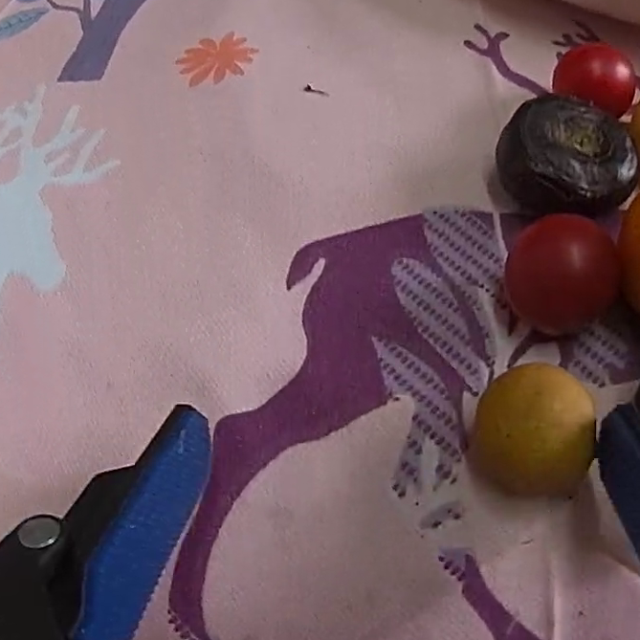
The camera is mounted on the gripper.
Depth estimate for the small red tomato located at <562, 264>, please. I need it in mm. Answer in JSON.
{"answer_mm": 136}
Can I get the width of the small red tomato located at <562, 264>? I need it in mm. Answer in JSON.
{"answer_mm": 30}
